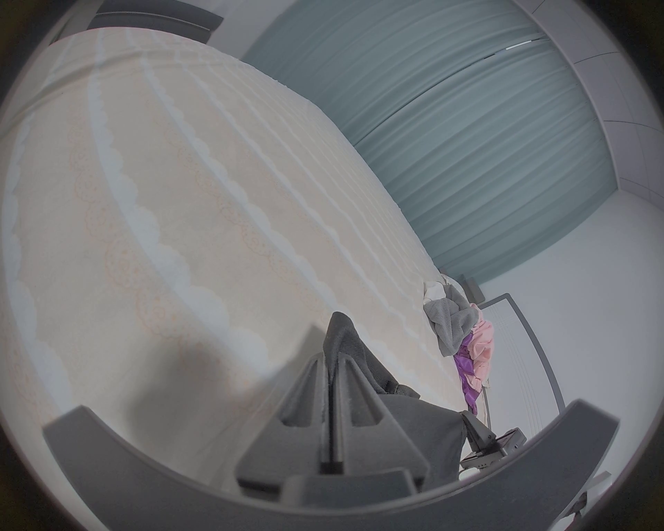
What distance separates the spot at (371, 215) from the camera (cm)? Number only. 40.1
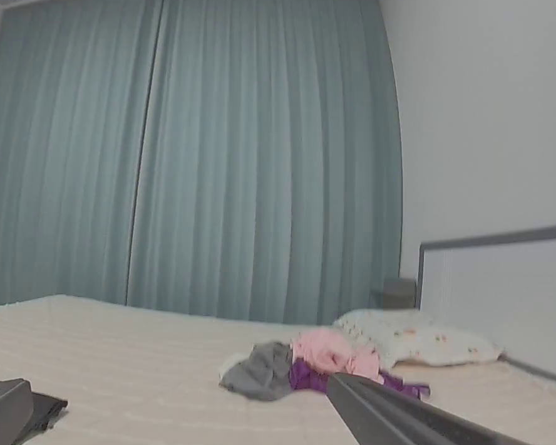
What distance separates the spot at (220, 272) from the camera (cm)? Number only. 193.0
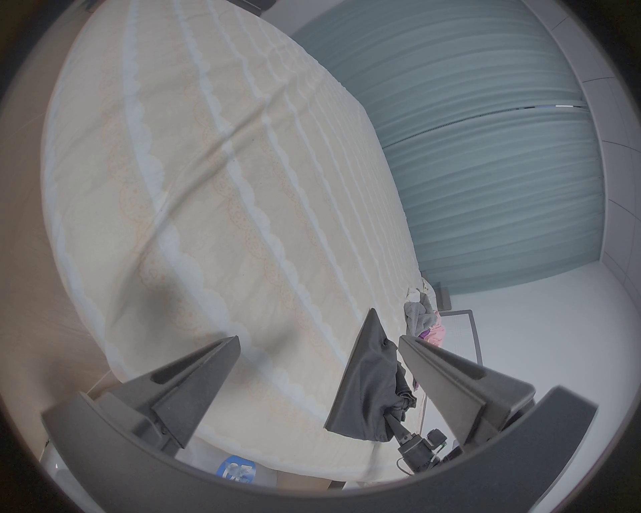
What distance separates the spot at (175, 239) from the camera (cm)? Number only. 8.9
